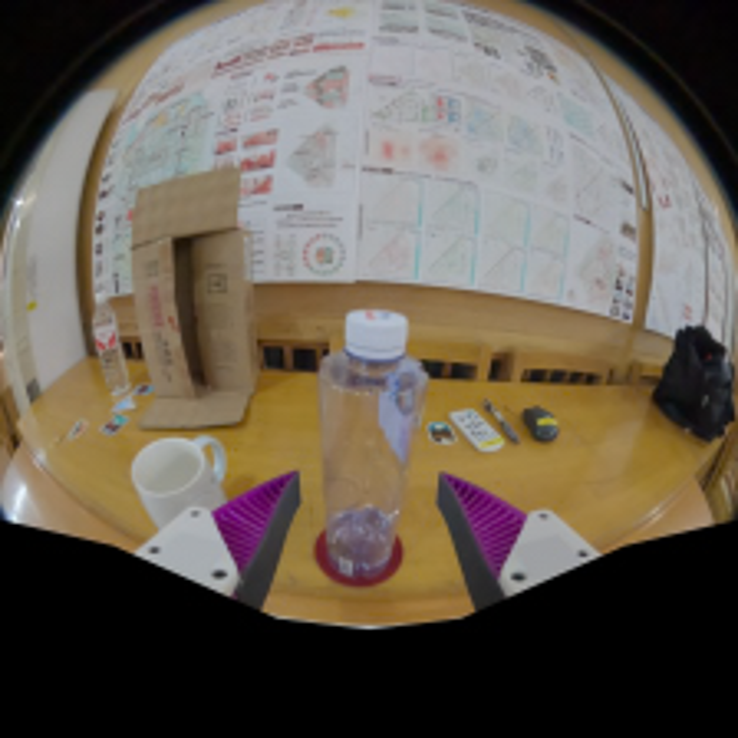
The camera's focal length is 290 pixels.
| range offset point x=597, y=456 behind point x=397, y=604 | 6.8 inches |
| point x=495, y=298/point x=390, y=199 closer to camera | Point x=390, y=199 |
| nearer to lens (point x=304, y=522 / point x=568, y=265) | Point x=304, y=522 |
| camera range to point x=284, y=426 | 17.3 inches |
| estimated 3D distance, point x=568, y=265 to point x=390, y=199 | 17.7 inches |
